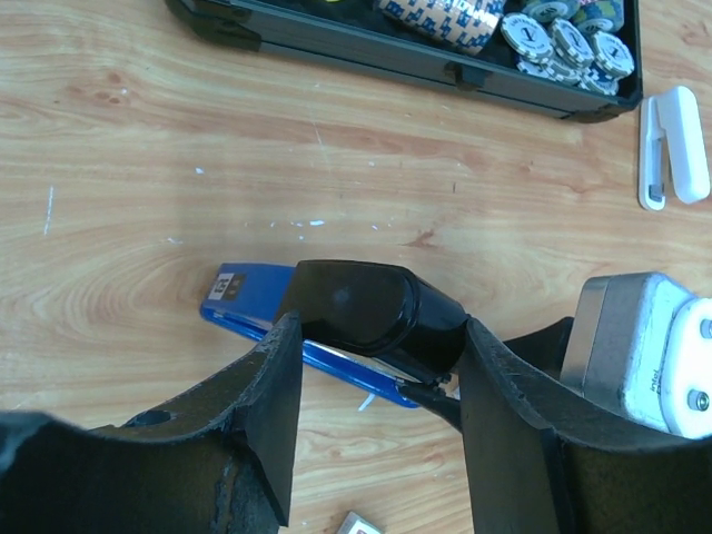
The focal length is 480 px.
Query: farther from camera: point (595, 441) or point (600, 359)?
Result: point (600, 359)
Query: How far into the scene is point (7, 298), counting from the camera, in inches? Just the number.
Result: 8.8
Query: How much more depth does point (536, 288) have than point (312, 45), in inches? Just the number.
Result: 3.8
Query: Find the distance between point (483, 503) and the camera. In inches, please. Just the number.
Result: 4.1
